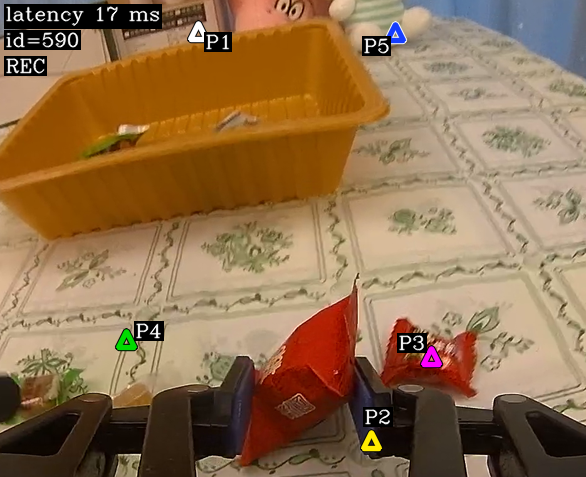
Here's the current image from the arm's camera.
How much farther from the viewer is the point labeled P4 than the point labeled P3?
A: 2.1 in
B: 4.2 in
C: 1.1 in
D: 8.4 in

A: 2.1 in

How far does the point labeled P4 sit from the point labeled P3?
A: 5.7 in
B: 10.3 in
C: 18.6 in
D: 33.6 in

A: 5.7 in

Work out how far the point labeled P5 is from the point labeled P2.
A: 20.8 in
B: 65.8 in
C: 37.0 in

A: 20.8 in

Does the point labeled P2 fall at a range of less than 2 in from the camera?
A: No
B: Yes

A: No

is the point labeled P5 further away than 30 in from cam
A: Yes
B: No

B: No

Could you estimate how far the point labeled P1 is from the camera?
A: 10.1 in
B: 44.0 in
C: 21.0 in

C: 21.0 in

